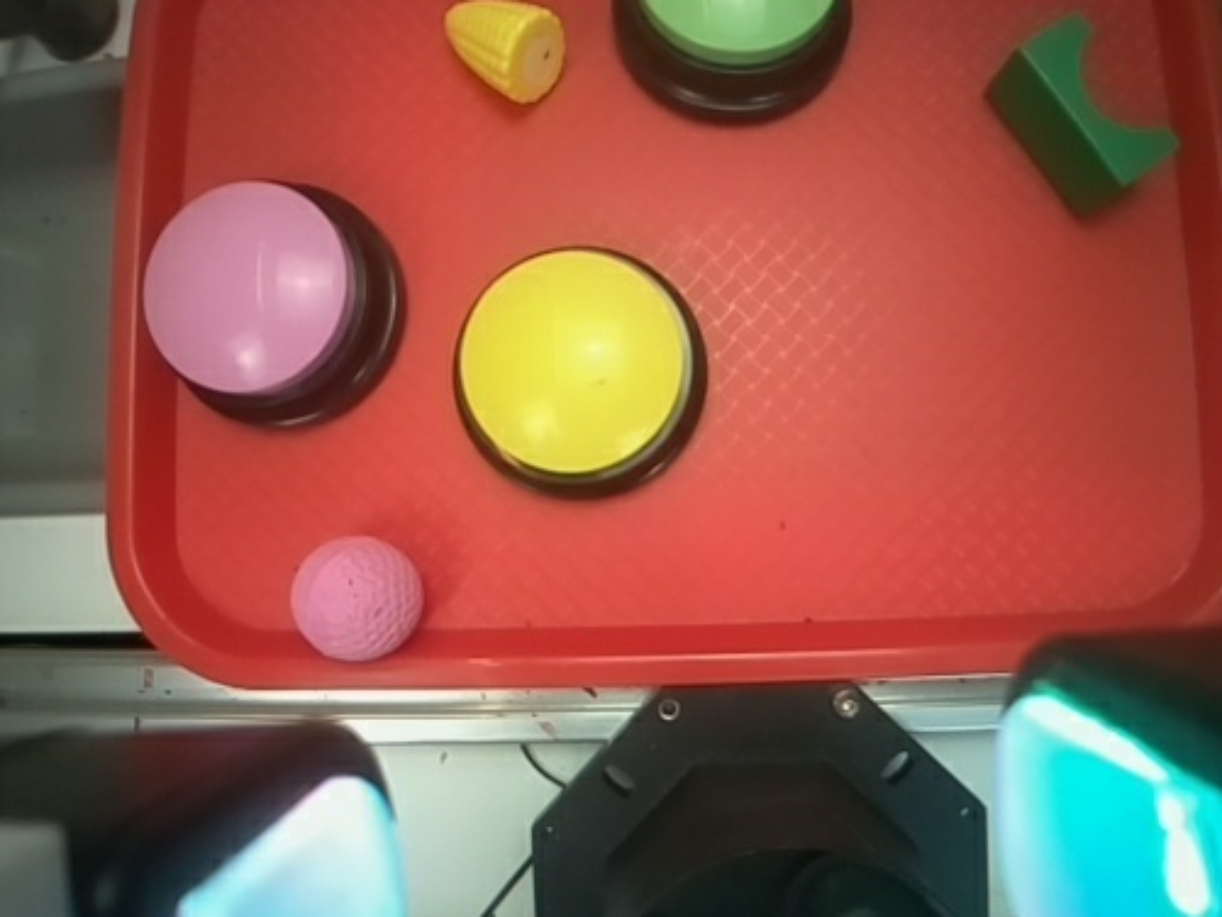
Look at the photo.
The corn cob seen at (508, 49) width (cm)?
3.9 centimeters

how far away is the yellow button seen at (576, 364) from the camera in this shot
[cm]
25.4 centimeters

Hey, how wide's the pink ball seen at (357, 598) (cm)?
4.0 centimeters

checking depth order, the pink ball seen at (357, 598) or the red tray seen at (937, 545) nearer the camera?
the pink ball

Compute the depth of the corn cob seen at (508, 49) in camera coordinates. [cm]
26.8 centimeters

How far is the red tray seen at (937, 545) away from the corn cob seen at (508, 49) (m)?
0.230 meters

